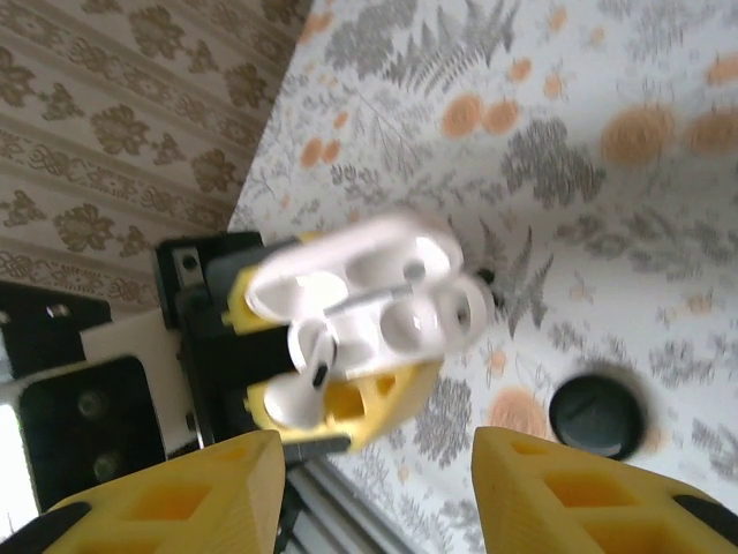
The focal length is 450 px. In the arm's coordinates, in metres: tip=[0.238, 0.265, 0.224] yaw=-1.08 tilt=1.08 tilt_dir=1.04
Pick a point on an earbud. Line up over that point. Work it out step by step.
Earbud: at (295, 395)
Spot straight below the gripper: (657, 457)
Gap right in the picture ~ -0.034 m
Gap up in the picture ~ 0.016 m
Picture right, in the arm's axes = (cos(yaw), sin(yaw)) = (cos(-1.08), sin(-1.08)) = (0.471, -0.882)
Picture up, in the arm's axes = (-sin(yaw), cos(yaw)) = (0.882, 0.471)
Move = gap right * picture right + gap up * picture up = -0.034 * (0.471, -0.882) + 0.016 * (0.882, 0.471) = (-0.002, 0.038) m
New position = tip + move = (0.238, 0.265) + (-0.002, 0.038) = (0.236, 0.303) m
Length of the move = sqrt((-0.002)**2 + 0.038**2) = 0.038 m
Lined up before the move (within 0.02 m)? 0.038 >= 0.02, so no
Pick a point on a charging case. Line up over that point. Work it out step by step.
Charging case: at (381, 283)
Spot straight below the gripper: (657, 457)
Gap right in the picture ~ -0.004 m
Gap up in the picture ~ 0.041 m
Picture right, in the arm's axes = (cos(yaw), sin(yaw)) = (cos(-1.08), sin(-1.08)) = (0.471, -0.882)
Picture up, in the arm's axes = (-sin(yaw), cos(yaw)) = (0.882, 0.471)
Move = gap right * picture right + gap up * picture up = -0.004 * (0.471, -0.882) + 0.041 * (0.882, 0.471) = (0.034, 0.023) m
New position = tip + move = (0.238, 0.265) + (0.034, 0.023) = (0.272, 0.288) m
Length of the move = sqrt(0.034**2 + 0.023**2) = 0.041 m
Lined up before the move (within 0.02 m)? 0.041 >= 0.02, so no
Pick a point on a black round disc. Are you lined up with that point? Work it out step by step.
Black round disc: at (595, 416)
Spot straight below the gripper: (657, 457)
Gap right in the picture ~ -0.020 m
Gap up in the picture ~ 0.021 m
Picture right, in the arm's axes = (cos(yaw), sin(yaw)) = (cos(-1.08), sin(-1.08)) = (0.471, -0.882)
Picture up, in the arm's axes = (-sin(yaw), cos(yaw)) = (0.882, 0.471)
Move = gap right * picture right + gap up * picture up = -0.020 * (0.471, -0.882) + 0.021 * (0.882, 0.471) = (0.009, 0.028) m
New position = tip + move = (0.238, 0.265) + (0.009, 0.028) = (0.247, 0.293) m
Length of the move = sqrt(0.009**2 + 0.028**2) = 0.029 m
Lined up (within 0.02 m)? 0.029 >= 0.02, so no
